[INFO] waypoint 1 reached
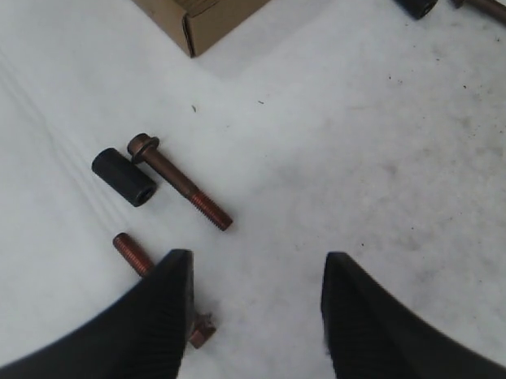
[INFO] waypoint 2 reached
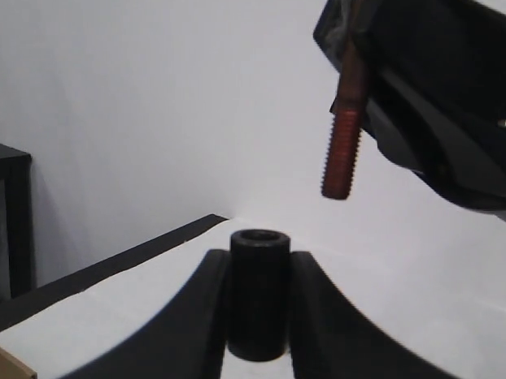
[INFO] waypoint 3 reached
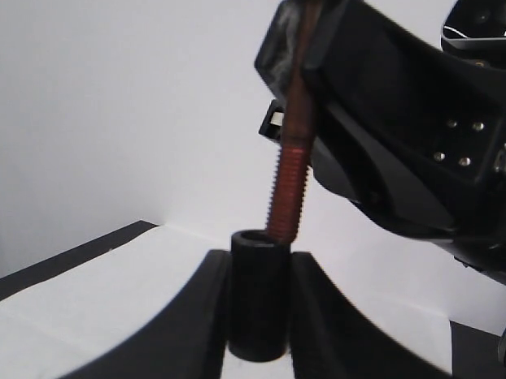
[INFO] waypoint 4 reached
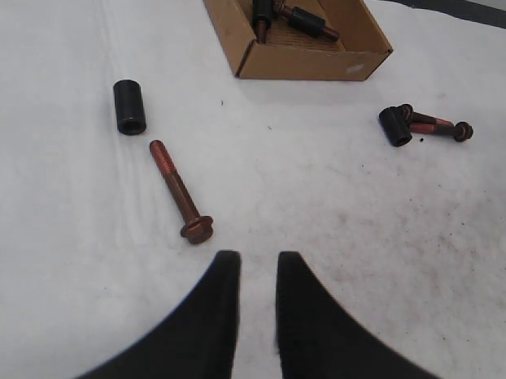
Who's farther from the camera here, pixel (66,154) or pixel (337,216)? pixel (337,216)
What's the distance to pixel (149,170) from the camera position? roughly 25.6cm
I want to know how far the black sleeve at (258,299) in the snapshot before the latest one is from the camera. roughly 10.9cm
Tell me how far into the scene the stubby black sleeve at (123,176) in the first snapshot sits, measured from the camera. roughly 22.2cm
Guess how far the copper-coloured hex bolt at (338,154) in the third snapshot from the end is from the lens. roughly 11.6cm
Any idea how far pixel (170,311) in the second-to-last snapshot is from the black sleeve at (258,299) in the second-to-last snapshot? roughly 3.2cm
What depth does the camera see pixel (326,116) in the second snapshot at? roughly 75.0cm
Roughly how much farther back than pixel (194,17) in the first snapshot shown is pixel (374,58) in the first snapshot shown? roughly 4.3cm
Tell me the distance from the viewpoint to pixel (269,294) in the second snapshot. roughly 11.0cm
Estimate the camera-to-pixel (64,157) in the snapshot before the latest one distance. roughly 97.9cm
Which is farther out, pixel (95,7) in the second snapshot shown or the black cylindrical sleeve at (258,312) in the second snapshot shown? pixel (95,7) in the second snapshot shown
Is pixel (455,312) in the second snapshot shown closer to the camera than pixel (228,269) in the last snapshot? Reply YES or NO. NO
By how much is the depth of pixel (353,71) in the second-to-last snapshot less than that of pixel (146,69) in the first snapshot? 15.8cm
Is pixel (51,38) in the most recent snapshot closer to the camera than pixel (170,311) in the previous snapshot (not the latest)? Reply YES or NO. NO
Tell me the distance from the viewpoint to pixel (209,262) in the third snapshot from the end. roughly 10.6cm
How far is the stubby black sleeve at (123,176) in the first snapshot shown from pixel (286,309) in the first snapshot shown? roughly 11.6cm
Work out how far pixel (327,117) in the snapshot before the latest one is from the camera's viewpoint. roughly 11.4cm
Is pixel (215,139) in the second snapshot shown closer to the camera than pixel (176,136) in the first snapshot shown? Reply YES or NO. NO
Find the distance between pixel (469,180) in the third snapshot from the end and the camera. roughly 13.8cm
